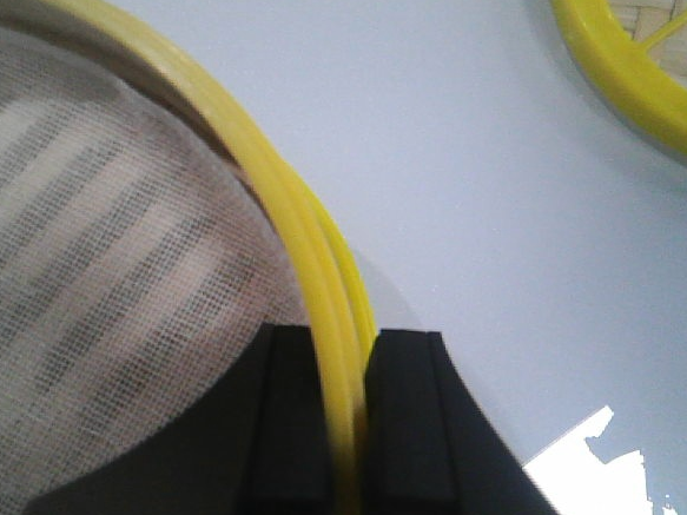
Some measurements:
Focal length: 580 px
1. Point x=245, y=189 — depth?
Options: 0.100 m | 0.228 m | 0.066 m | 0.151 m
0.151 m
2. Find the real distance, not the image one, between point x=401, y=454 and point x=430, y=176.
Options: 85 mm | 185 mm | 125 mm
185 mm
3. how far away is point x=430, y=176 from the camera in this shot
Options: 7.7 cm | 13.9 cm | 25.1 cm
25.1 cm
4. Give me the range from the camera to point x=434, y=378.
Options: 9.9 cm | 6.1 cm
9.9 cm
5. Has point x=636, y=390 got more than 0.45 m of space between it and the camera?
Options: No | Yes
No
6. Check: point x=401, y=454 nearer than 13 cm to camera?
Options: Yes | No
Yes
